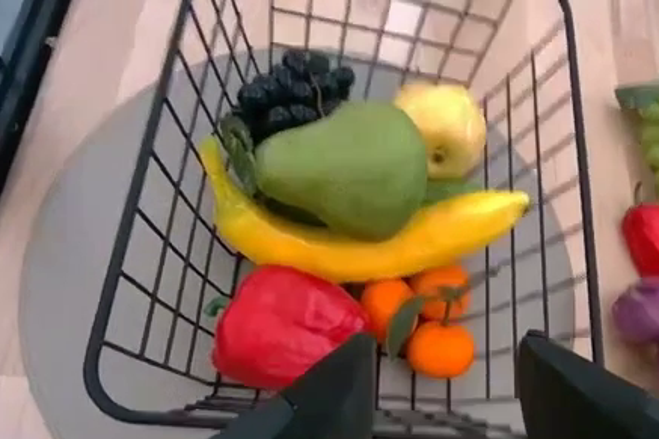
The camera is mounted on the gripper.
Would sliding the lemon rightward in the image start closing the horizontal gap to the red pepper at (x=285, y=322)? no
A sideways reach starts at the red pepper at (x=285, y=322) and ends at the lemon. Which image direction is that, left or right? right
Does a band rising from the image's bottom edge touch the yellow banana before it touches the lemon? yes
